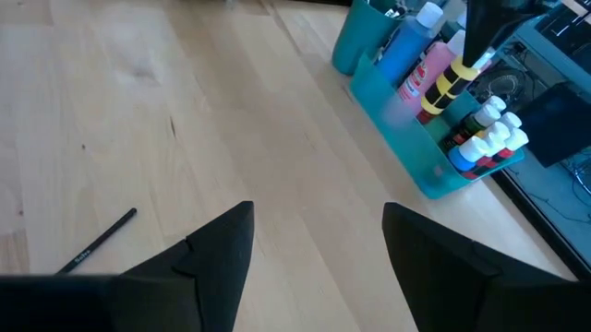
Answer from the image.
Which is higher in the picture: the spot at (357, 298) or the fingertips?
The fingertips are higher in the picture.
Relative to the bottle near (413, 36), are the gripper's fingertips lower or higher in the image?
The gripper's fingertips are lower in the image.
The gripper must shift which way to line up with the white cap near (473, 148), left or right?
I'd say right.
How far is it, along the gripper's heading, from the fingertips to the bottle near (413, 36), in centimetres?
34.9 centimetres ahead.
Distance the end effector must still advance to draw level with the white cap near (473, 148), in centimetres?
Roughly 25.5 centimetres.
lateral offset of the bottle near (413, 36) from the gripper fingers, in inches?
It comes to 6.0 inches to the right.
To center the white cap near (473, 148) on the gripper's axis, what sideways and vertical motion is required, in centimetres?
Move 21.0 centimetres to the right and 5.6 centimetres down.
